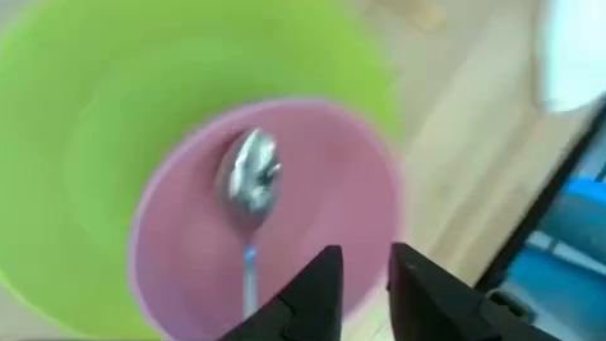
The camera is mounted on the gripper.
further back: the spoon at <251, 170> or pixel <485, 53> ... pixel <485, 53>
which farther pixel <379, 239> or pixel <486, 44> ... pixel <486, 44>
pixel <424, 236> z-depth (centimetres) ... 37
